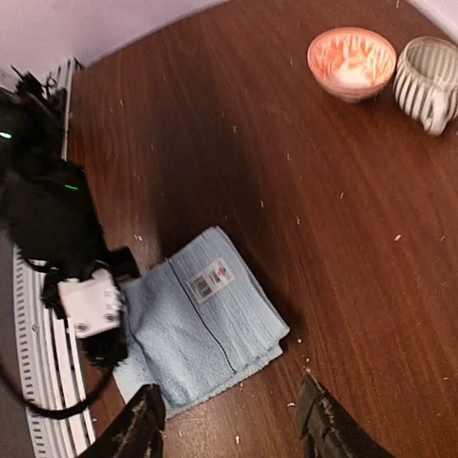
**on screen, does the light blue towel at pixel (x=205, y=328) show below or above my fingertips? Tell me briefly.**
In the photo, the light blue towel at pixel (x=205, y=328) is above the fingertips.

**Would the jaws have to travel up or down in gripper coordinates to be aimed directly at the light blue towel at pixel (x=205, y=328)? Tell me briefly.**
Move down.

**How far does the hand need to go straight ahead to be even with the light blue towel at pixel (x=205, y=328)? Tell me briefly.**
197 millimeters from the fingertips.

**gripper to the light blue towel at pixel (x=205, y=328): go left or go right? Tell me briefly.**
Looks like left.

